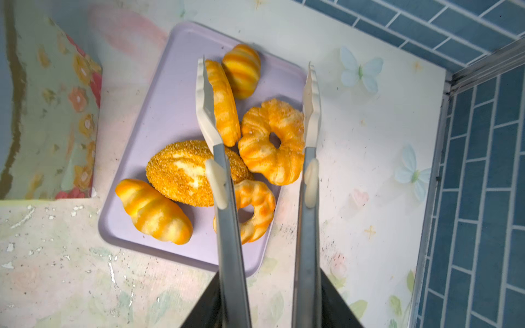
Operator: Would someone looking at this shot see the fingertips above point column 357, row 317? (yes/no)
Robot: Yes.
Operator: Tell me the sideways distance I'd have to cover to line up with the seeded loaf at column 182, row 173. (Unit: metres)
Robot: 0.122 m left to line up with the seeded loaf at column 182, row 173.
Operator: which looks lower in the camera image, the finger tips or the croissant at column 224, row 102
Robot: The finger tips are lower in the camera image.
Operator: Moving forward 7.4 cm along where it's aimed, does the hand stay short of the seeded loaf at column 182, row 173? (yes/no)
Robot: Yes.
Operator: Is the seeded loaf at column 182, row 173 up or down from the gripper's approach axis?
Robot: For pointing at the seeded loaf at column 182, row 173, the required vertical shift in the gripper's frame is down.
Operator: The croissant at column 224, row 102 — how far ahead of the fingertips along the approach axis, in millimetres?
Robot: 235 mm in the pointing direction.
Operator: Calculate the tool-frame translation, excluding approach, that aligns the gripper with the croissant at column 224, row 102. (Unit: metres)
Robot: To center the croissant at column 224, row 102 on the tool axis, the gripper moves 0.061 m left and 0.050 m up.
